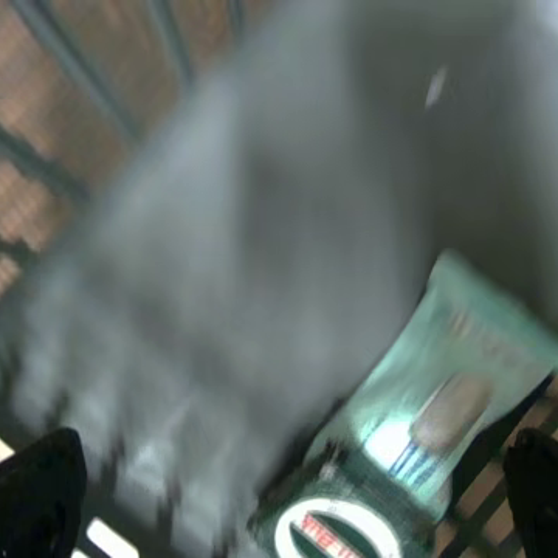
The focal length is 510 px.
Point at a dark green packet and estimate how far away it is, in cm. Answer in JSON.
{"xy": [335, 512], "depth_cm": 21.5}
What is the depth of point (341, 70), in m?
0.260
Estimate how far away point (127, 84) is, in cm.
19.7
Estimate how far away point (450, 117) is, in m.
0.266
